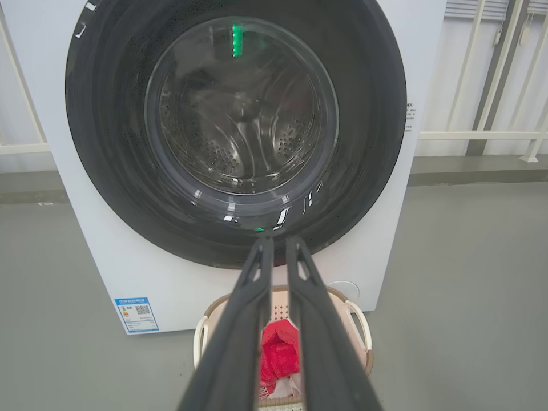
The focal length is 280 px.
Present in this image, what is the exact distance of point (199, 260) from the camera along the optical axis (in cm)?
51.7

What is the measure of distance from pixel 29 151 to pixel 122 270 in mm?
1242

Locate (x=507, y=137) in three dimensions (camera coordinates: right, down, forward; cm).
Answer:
(135.6, -39.5, 155.8)

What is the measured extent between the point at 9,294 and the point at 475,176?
2019 millimetres

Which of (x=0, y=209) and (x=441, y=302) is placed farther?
(x=0, y=209)

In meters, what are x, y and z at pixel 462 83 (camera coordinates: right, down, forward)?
(0.941, -0.612, 1.365)

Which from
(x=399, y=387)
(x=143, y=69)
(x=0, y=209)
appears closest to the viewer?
(x=143, y=69)

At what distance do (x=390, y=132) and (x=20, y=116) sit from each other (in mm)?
1629

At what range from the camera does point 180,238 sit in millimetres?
488

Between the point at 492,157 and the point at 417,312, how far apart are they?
1.492 meters

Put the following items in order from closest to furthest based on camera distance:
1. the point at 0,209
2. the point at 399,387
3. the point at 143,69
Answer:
the point at 143,69
the point at 399,387
the point at 0,209

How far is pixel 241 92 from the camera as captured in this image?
0.463 m

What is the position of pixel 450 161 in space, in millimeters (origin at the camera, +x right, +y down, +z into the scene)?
(1027, -252, 1586)

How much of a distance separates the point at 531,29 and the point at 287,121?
1.699 meters

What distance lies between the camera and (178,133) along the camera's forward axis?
1.590ft

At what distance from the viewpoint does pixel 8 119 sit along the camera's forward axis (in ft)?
4.209

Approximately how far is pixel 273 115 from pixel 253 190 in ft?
0.475

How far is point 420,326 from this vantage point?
66.2 cm

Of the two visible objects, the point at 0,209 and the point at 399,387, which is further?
the point at 0,209

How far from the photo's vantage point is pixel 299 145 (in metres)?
0.507

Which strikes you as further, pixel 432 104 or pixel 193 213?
pixel 432 104

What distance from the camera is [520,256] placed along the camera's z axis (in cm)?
90.4

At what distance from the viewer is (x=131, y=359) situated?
0.599 m
